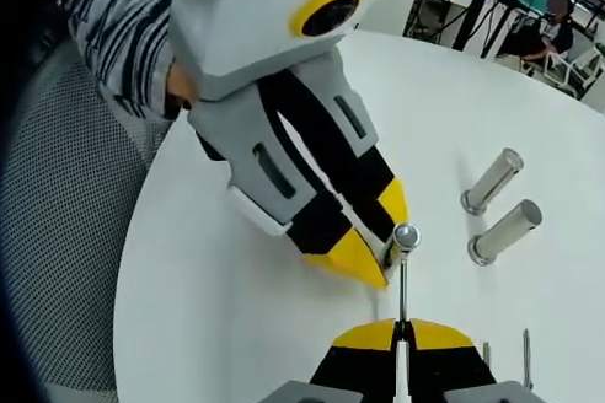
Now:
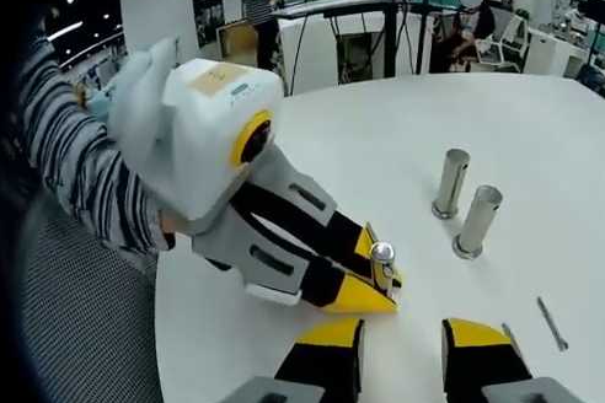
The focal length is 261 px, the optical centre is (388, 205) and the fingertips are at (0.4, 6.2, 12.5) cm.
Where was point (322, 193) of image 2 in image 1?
[367, 120]
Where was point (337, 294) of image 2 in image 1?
[331, 247]
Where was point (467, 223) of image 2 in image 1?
[494, 229]
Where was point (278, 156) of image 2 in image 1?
[335, 61]
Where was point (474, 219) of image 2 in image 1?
[502, 228]
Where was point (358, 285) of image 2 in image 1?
[359, 247]
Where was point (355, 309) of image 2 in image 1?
[342, 271]
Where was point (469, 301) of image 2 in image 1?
[463, 307]
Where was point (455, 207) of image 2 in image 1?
[485, 206]
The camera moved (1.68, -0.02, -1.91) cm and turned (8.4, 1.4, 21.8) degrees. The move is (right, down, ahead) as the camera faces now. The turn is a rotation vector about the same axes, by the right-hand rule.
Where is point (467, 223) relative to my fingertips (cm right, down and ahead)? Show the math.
Match in image 1: (494, 229)
Lens distortion: too large to triangulate
Estimated depth ~ 19.2 cm
Right of the camera ~ 6.0 cm
Down from the camera ~ 1.3 cm
Offset = (right, down, depth) - fingertips = (6.0, 1.3, 19.2) - (0.4, 6.2, 12.5) = (5.6, -4.9, 6.7) cm
If I closed now, would that point be between the fingertips? no
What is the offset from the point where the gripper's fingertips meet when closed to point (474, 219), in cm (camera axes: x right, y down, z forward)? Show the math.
Match in image 1: (502, 228)
Lens distortion: too large to triangulate
Estimated depth ~ 18.3 cm
Right of the camera ~ 6.2 cm
Down from the camera ~ 1.0 cm
Offset = (right, down, depth) - fingertips = (6.2, 1.0, 18.3) - (0.4, 6.2, 12.5) = (5.8, -5.2, 5.8) cm
If I closed now, would that point be between the fingertips? no
